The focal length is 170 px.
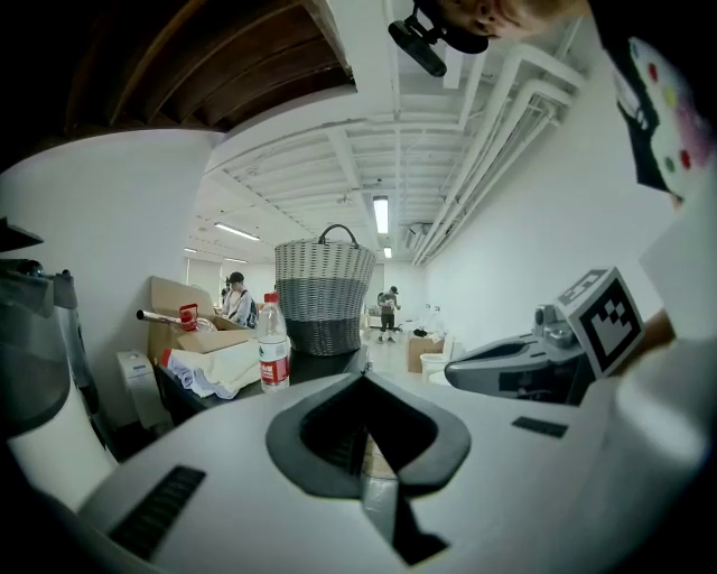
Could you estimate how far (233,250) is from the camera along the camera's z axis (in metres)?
4.39

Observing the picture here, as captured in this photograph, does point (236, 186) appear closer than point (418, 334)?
Yes

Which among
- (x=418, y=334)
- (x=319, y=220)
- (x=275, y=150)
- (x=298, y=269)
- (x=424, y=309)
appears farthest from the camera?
(x=424, y=309)

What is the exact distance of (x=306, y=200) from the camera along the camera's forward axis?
8.449ft

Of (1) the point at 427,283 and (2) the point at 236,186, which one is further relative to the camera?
(1) the point at 427,283

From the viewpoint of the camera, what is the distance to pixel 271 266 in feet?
15.27

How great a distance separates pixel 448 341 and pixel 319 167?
3.04 m

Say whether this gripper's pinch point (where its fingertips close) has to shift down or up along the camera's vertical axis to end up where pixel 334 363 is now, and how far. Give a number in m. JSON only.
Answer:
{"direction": "down", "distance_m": 0.197}

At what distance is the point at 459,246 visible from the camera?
2561 mm

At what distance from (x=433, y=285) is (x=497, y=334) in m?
2.89

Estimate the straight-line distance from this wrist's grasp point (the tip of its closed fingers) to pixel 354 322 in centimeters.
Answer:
56.7

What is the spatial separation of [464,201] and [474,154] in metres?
0.75

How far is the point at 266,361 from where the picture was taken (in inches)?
12.23

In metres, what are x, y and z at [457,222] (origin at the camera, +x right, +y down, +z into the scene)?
(1.614, -1.069, 2.419)

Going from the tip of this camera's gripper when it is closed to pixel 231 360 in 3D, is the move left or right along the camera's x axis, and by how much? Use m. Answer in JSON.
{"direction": "left", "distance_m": 0.347}

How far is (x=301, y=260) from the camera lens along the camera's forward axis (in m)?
0.55

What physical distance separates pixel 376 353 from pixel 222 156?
399.7cm

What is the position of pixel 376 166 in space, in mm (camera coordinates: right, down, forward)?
(227, -1495, 1805)

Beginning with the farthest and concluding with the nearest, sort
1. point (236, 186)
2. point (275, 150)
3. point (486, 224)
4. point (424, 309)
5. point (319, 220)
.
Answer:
point (424, 309)
point (319, 220)
point (236, 186)
point (486, 224)
point (275, 150)

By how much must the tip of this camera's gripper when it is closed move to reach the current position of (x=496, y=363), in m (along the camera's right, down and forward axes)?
(0.121, 0.017, 0.013)

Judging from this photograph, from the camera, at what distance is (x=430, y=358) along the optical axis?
2.35 m

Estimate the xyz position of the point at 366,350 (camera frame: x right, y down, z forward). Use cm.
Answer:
(3.5, 25.9, 67.6)

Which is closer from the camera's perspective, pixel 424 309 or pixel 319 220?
pixel 319 220

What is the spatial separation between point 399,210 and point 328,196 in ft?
4.04

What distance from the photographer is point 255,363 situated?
1.327 feet

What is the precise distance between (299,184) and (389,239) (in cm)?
245.2

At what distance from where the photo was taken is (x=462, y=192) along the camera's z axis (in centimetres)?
165.5
